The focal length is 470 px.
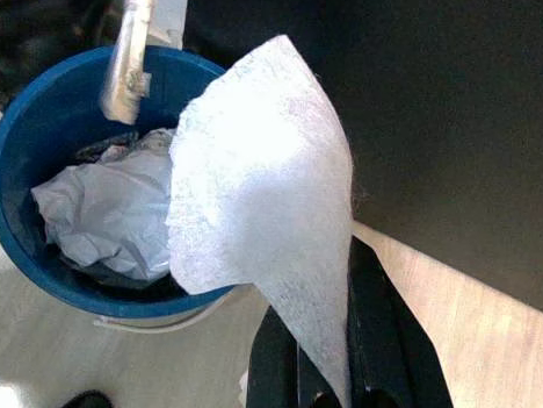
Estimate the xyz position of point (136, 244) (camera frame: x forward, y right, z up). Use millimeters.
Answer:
(598, -169, -50)

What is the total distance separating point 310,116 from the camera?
0.081 meters

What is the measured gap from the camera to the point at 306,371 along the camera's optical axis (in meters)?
0.069

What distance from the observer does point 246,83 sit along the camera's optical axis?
87 mm

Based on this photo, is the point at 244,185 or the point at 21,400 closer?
the point at 244,185

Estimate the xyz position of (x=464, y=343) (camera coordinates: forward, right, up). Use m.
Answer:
(0.809, 0.333, -0.240)

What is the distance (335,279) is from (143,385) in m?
0.677

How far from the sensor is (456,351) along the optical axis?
801 millimetres

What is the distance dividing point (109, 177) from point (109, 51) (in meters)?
0.163

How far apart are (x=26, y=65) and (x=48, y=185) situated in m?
0.191

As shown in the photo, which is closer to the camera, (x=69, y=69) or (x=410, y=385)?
(x=410, y=385)

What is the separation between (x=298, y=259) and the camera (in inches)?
2.89

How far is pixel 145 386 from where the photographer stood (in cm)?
67.8

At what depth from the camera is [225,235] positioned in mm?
80

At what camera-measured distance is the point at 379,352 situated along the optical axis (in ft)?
0.231

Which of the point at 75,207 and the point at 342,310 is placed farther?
the point at 75,207

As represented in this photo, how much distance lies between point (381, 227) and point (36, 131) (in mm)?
525

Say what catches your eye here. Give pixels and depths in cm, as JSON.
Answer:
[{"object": "white tissue", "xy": [260, 198], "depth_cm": 7.7}]
